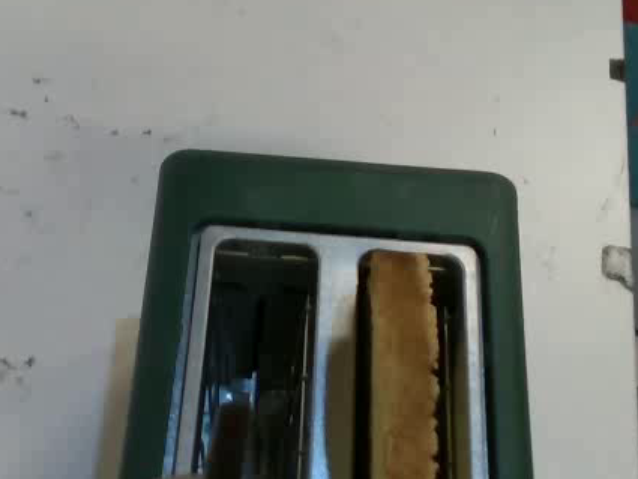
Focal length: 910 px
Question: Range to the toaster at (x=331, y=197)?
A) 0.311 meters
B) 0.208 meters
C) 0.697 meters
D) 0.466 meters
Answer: A

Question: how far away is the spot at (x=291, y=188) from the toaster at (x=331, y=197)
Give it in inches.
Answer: 0.5 inches

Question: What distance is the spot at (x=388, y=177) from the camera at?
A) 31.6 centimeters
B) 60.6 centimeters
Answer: A

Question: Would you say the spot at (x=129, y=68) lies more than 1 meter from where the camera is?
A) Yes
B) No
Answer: B

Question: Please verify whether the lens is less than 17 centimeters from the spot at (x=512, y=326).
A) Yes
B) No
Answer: B

